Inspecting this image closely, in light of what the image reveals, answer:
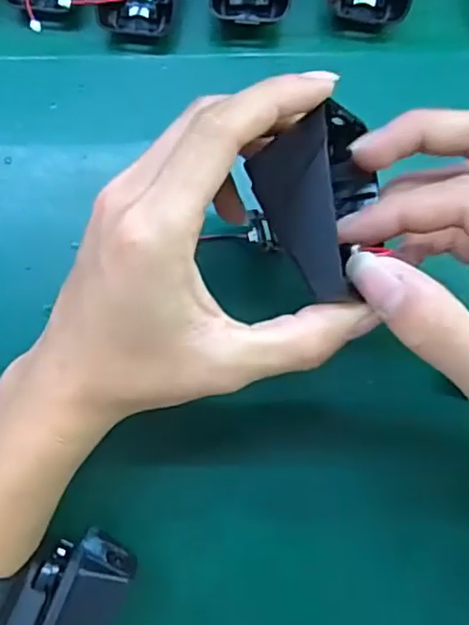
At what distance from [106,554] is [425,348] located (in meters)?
0.16

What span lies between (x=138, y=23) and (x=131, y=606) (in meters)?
0.31

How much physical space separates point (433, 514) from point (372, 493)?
0.03 metres

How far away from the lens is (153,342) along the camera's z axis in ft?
0.68

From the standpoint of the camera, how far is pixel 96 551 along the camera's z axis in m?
0.27

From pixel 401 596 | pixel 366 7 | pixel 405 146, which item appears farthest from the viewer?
pixel 366 7

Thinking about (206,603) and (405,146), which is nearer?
(405,146)

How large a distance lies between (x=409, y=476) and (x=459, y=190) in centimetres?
16.4

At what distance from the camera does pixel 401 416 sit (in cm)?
32.6

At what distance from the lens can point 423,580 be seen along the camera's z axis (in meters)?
0.31

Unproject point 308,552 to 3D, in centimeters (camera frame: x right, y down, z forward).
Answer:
(3.6, 11.9, 32.6)

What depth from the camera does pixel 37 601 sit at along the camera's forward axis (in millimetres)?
259

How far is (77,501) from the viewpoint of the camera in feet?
1.02

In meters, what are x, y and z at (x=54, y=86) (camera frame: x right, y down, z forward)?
(-0.097, -0.122, 0.319)

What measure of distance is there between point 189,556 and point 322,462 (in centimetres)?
8.3

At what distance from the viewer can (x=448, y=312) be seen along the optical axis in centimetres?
20.3

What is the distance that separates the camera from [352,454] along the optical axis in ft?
1.08

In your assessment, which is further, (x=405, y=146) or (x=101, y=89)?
(x=101, y=89)

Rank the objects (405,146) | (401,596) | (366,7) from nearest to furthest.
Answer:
(405,146) → (401,596) → (366,7)

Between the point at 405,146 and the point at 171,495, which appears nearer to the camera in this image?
the point at 405,146

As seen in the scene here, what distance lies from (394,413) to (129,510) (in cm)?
14.4

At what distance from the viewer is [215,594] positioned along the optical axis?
0.32m

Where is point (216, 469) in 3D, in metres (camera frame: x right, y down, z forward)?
(-0.011, 0.083, 0.337)
